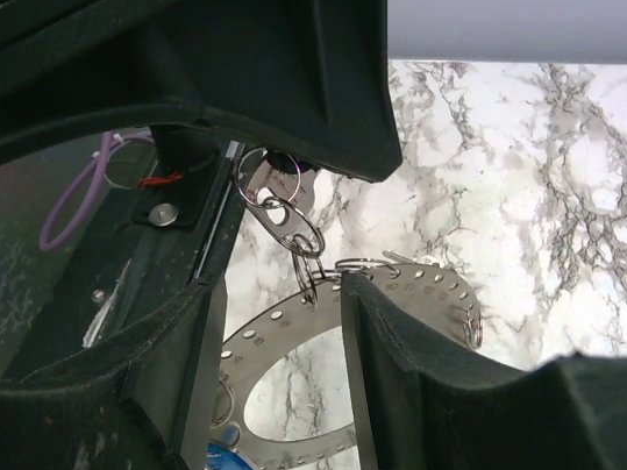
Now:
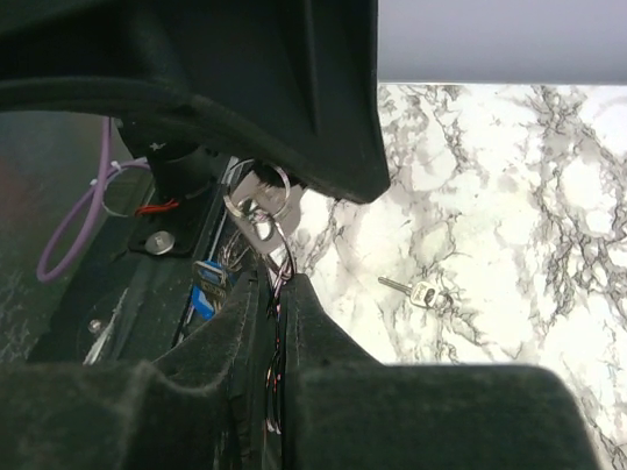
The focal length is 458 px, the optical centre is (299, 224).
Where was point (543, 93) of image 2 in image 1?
[551, 72]
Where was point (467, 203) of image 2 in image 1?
[472, 179]
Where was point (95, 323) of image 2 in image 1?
[99, 293]
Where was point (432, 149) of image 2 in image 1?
[437, 126]
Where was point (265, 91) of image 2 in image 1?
moved
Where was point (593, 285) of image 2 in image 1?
[598, 261]
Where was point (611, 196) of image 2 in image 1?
[617, 174]
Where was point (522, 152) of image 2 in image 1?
[529, 130]
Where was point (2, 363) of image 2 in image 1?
[6, 331]
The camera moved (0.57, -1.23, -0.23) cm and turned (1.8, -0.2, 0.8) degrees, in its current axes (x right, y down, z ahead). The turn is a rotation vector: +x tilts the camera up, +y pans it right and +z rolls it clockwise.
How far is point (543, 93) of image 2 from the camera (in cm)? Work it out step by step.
Match in image 1: (551, 72)
Lens distortion: small
Without the rotation = (551, 72) rotated by (-1.8, 0.2, -0.8) degrees = (549, 84)
Parallax in y = 84 - 93 = -9 px, too small to triangulate
Depth by eye: about 59.3 cm
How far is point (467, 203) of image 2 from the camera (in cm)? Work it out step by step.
Match in image 1: (472, 179)
Lens distortion: small
Without the rotation = (472, 179) rotated by (-1.8, 0.2, -0.8) degrees = (473, 191)
Parallax in y = 191 - 203 = -12 px
Pixels from centre = 191 - 224 = -33 px
Depth = (focal length * move down - pixels from centre * move ahead) / parallax = (458 * (-1.23) - (-33) * (-0.23)) / (-12) = (-563.34 - 7.59) / (-12) = -570.93 / (-12) = 47.6 cm
